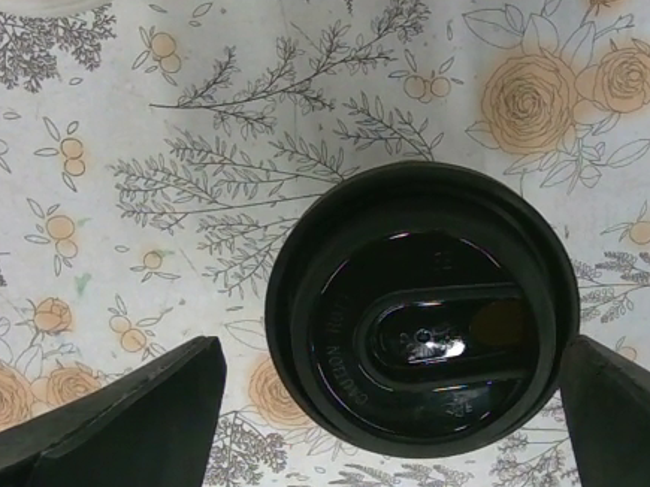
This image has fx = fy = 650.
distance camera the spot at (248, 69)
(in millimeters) about 277 mm
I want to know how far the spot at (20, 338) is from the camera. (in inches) about 12.7 in
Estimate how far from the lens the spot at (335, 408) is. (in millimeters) about 169 mm
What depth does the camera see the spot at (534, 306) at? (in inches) about 6.2 in
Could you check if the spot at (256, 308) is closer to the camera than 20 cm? no
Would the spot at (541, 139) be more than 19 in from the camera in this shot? no
